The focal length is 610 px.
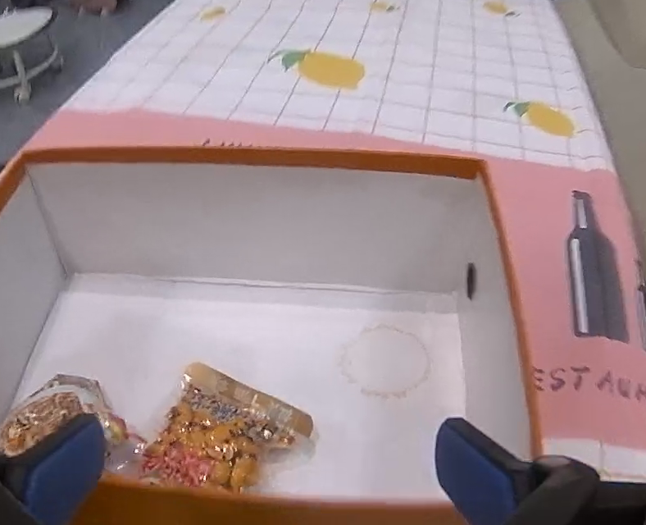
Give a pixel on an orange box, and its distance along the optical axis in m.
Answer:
[249, 159], 0.352 m

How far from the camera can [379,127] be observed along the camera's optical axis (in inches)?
22.61

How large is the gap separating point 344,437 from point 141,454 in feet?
0.37

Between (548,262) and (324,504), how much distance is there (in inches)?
12.28

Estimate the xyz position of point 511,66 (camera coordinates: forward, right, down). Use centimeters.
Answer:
(68.3, 22.7, -23.2)

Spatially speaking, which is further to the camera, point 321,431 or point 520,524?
point 321,431

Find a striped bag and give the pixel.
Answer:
(48, 416)

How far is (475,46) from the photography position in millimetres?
721

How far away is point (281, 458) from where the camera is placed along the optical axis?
1.071 feet

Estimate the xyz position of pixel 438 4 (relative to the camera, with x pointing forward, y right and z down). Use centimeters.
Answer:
(82.1, 17.0, -37.0)

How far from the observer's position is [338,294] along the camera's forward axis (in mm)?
415

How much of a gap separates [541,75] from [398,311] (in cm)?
41.8

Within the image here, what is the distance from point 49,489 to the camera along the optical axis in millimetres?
96

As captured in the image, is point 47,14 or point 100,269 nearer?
point 100,269

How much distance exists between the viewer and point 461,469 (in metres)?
0.12

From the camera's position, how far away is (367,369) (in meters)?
0.37

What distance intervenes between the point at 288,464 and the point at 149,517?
119mm

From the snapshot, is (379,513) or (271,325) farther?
(271,325)

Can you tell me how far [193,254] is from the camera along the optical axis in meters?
0.41
